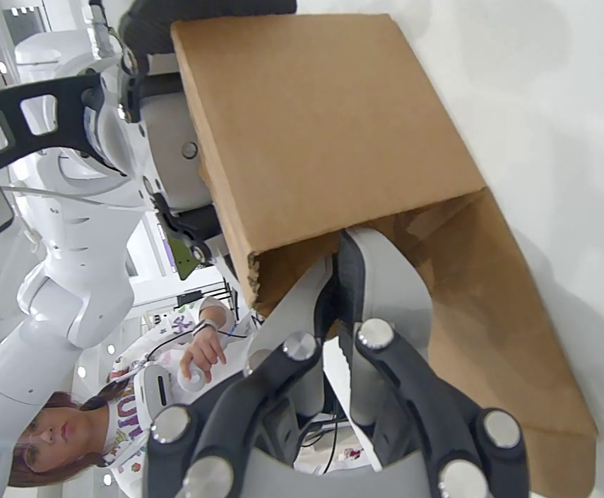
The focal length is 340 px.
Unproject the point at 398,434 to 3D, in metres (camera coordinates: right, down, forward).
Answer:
(0.021, 0.041, 0.072)

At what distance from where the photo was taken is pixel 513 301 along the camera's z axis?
106 mm

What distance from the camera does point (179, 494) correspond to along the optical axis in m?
0.059

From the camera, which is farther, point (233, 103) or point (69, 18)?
point (69, 18)

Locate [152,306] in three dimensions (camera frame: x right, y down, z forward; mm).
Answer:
(-2368, 887, 5632)

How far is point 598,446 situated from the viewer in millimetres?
86

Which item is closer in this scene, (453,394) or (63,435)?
(453,394)

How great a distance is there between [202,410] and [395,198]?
0.076m

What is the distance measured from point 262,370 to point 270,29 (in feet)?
0.373

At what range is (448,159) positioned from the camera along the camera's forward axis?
10.9 cm

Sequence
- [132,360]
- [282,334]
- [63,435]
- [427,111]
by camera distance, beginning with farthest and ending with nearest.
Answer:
[132,360]
[63,435]
[427,111]
[282,334]

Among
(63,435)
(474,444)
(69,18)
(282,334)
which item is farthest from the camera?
(69,18)

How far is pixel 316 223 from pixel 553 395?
0.318ft

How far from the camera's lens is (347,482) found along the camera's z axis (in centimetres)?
5.8

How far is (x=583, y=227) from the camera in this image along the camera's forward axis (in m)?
0.078

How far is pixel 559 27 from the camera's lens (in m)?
0.071

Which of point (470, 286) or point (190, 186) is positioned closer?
point (470, 286)

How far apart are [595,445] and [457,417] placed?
2.74 inches

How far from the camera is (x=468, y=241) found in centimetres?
12.0

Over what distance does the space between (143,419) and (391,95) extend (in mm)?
913

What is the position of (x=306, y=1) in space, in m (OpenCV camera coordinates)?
(0.002, -0.148, 0.195)

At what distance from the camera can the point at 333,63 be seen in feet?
0.381

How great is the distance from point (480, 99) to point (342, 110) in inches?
1.77
